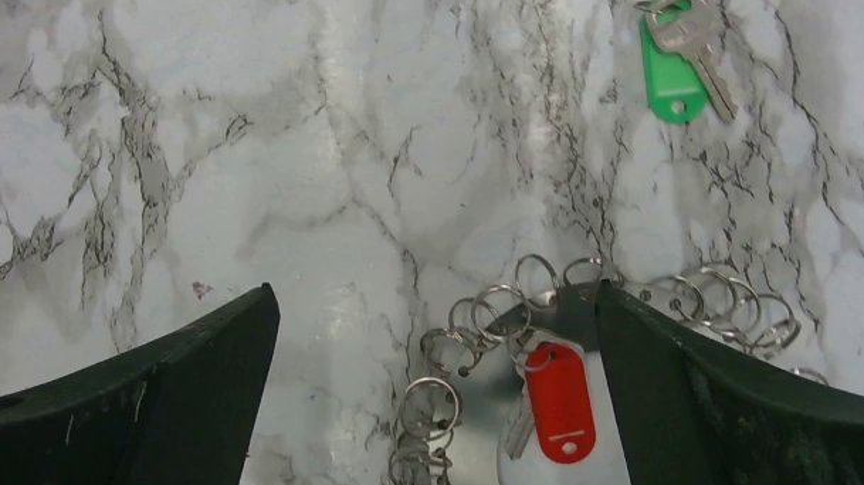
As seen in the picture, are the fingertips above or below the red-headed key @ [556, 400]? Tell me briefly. In the picture, the fingertips are above the red-headed key @ [556, 400].
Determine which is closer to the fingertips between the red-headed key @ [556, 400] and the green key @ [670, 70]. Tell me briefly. It's the red-headed key.
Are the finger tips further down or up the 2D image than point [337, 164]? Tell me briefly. The finger tips are further down in the 2D image.
